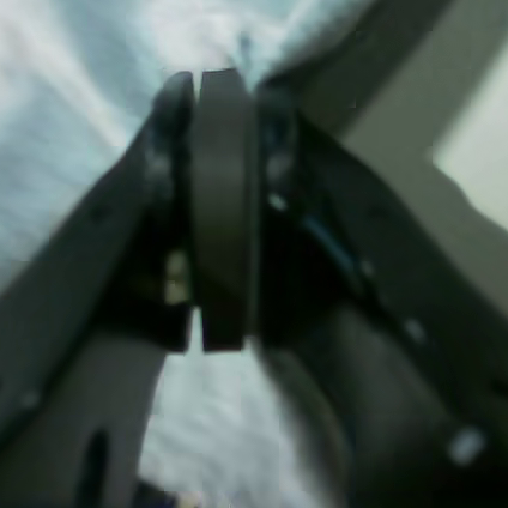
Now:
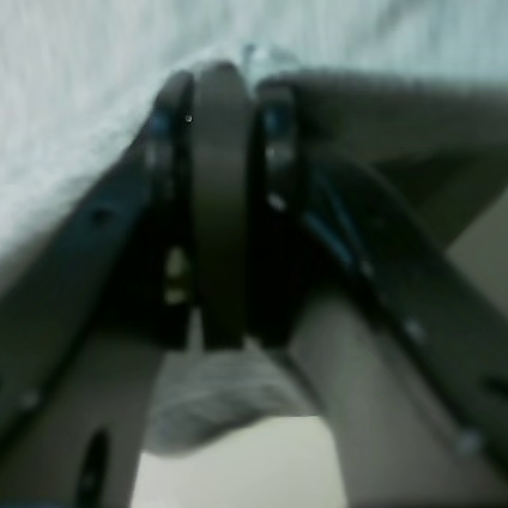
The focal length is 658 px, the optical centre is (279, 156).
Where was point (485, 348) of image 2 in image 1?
on the gripper
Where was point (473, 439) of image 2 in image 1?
on the gripper
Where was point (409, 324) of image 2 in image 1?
on the gripper
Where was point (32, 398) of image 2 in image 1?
on the gripper
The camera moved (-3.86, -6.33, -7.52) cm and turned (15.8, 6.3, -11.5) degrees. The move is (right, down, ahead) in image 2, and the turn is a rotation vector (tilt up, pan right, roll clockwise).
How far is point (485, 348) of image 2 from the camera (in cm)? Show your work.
Match in image 1: it moves with the camera, so can't triangulate
Depth ≈ 6.3 cm
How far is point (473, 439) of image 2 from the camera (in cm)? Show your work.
Match in image 1: it moves with the camera, so can't triangulate
Depth ≈ 5.3 cm
